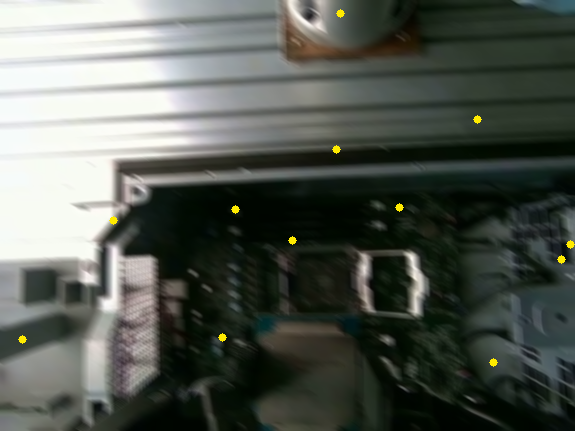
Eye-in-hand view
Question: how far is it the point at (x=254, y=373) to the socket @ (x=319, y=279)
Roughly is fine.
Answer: 24 cm

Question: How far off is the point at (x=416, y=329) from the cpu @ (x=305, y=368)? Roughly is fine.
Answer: 26 cm

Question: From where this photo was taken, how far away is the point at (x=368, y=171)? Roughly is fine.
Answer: 23 cm

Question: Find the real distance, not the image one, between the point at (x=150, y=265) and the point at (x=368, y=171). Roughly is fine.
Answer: 22 cm

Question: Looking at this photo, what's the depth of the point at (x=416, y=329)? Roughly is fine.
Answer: 37 cm

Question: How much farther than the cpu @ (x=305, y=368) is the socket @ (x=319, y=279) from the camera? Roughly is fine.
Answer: 22 cm

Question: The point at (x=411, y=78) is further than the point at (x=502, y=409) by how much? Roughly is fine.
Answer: 31 cm

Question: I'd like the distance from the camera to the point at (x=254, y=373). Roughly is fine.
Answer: 14 cm

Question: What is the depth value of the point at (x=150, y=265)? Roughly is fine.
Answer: 34 cm

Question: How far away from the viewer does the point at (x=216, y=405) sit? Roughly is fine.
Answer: 10 cm

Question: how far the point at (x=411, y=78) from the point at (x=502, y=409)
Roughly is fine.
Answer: 39 cm

